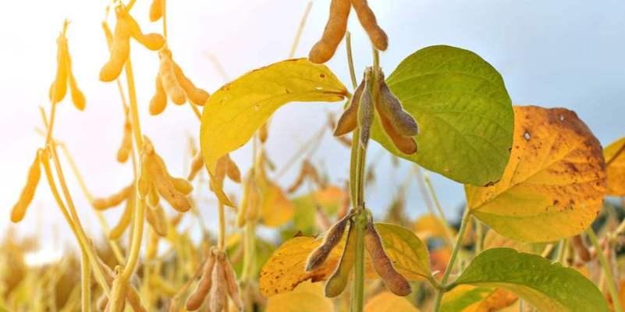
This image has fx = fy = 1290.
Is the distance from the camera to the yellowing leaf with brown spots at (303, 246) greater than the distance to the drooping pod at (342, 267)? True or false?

true

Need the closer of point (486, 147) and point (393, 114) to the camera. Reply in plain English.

Going with point (393, 114).

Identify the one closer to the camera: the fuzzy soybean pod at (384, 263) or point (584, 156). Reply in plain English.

The fuzzy soybean pod at (384, 263) is the nearer one.

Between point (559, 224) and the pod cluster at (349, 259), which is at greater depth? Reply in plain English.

The farther one is point (559, 224).

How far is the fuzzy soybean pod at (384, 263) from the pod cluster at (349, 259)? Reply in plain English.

About 0.7 in apart.

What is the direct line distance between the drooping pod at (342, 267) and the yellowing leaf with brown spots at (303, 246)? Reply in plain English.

roughly 6.4 in

